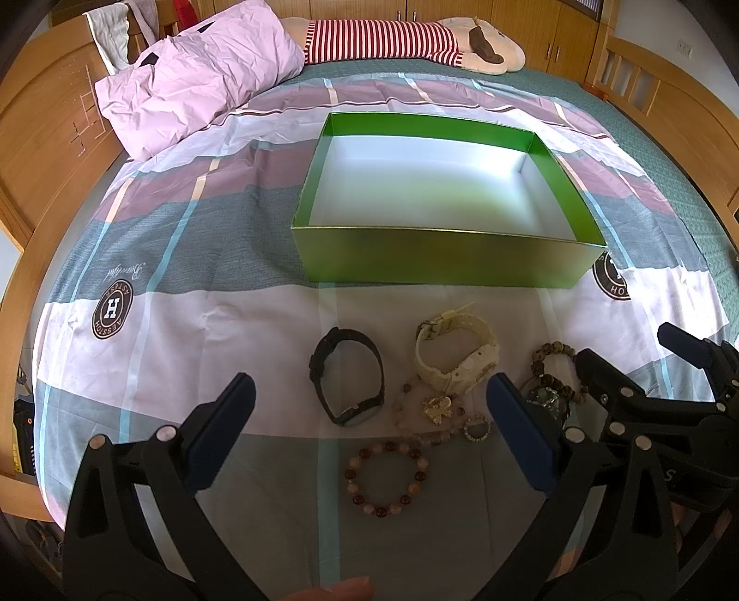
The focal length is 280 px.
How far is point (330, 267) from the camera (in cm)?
23.2
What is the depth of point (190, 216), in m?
0.306
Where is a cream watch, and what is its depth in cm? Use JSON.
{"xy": [481, 362], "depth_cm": 17.6}
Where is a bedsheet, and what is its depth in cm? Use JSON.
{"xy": [193, 224], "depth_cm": 29.8}
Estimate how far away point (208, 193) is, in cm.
32.6
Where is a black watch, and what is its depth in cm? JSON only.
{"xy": [368, 407], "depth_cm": 19.3}
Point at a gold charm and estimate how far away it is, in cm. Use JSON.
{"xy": [437, 407], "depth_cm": 18.8}
